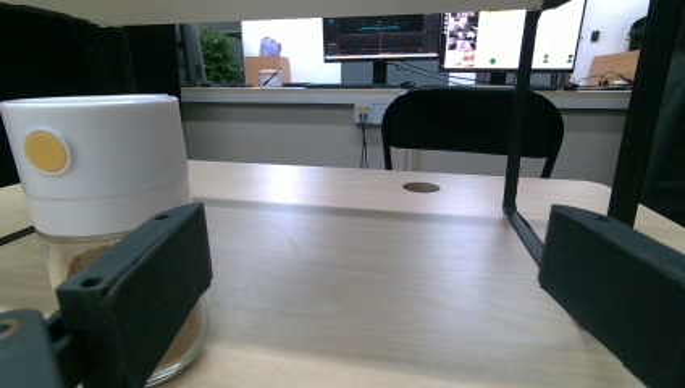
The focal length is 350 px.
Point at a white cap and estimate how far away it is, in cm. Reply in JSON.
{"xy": [99, 146], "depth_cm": 12.2}
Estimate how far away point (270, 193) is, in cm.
44.8
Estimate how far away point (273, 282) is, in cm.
25.2
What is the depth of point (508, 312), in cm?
21.7
